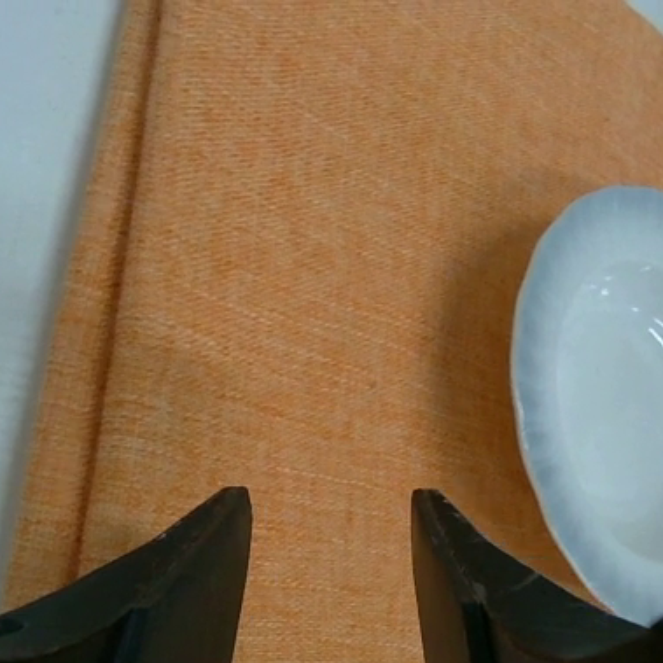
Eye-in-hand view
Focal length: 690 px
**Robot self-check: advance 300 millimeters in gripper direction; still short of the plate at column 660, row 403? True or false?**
false

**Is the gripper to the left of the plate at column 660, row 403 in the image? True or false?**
true

